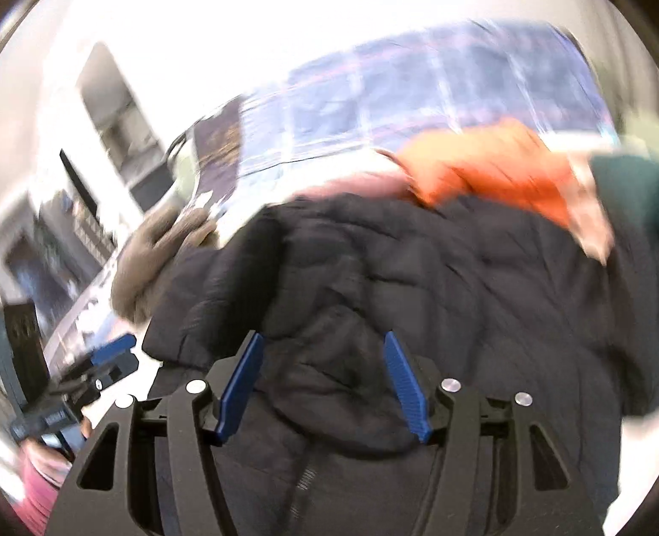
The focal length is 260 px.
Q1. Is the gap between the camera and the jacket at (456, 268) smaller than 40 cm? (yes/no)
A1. yes

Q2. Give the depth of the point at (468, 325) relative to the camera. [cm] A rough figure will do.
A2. 17 cm

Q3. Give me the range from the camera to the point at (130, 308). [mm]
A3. 445 mm

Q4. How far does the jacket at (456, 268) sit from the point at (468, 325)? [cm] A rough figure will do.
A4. 6 cm

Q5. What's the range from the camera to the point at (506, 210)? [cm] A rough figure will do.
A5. 22 cm

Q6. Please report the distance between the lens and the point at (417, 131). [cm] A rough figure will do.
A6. 74 cm

